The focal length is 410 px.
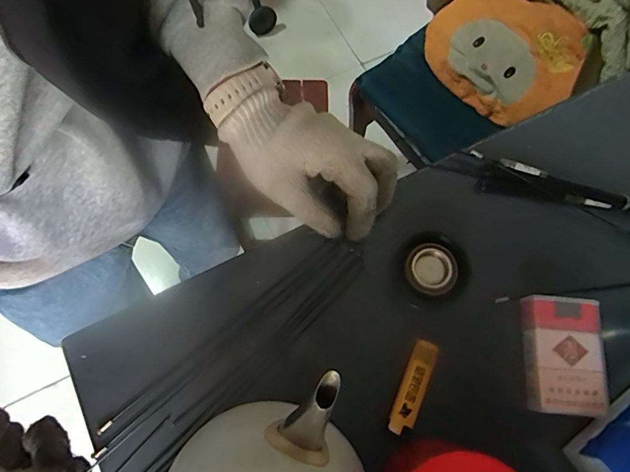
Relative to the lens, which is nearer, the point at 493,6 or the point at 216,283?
the point at 216,283

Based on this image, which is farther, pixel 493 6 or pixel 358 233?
pixel 493 6

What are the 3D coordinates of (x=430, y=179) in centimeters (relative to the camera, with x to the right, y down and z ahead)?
(11.3, -5.6, 40.7)

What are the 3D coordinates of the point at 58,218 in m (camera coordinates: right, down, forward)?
(-0.232, -0.015, 0.373)

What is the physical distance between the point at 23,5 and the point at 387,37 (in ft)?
5.342

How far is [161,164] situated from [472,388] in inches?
15.87

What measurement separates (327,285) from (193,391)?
14.3 cm

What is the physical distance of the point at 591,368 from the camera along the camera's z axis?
0.329 m

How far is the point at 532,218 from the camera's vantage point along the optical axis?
0.405 meters

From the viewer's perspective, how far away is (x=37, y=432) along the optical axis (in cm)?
31.4

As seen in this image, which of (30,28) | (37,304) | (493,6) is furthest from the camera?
(493,6)

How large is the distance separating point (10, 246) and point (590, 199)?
52.9 cm

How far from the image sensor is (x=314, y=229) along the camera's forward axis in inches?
14.38

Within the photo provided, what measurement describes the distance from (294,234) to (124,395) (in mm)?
194

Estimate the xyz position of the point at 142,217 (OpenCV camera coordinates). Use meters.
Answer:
(-0.181, -0.020, 0.435)

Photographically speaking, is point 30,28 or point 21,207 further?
point 21,207

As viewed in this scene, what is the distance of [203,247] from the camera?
0.821 meters

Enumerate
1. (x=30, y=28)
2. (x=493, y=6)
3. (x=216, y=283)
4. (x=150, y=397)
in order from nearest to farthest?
(x=30, y=28) < (x=150, y=397) < (x=216, y=283) < (x=493, y=6)

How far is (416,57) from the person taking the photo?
3.457 feet

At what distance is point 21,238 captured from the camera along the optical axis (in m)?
0.365

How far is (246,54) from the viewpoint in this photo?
35.3 cm

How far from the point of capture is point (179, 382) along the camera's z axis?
342mm

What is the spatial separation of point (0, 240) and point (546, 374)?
466mm
